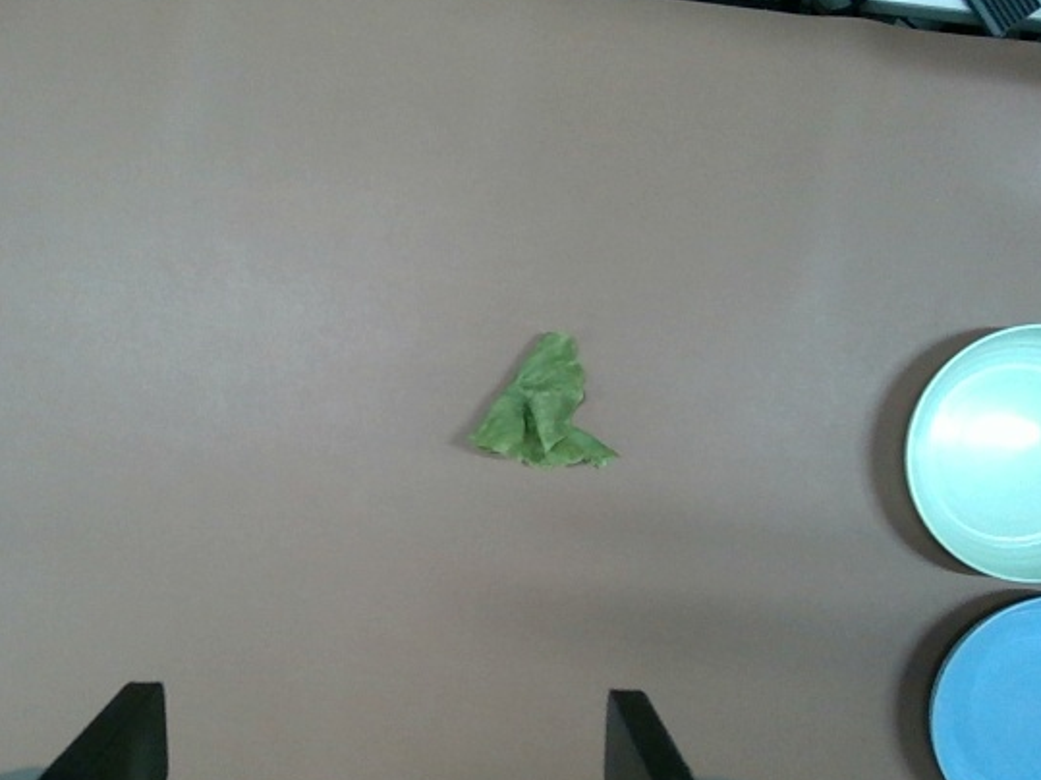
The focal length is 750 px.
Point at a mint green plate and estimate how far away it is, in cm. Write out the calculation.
Pixel: (976, 445)
Opposite edges: (976, 342), (976, 568)
Size in the image = 568 - 342 = 226 px
Physical size ≈ 17.4 cm
Depth = focal length · physical size / size in the image = 750 · 17.4 / 226 = 57.7 cm
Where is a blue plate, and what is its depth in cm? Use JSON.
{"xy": [989, 699], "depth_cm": 58.8}
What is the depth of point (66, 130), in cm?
59.6
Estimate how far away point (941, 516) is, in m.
0.577
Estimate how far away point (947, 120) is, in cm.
58.2
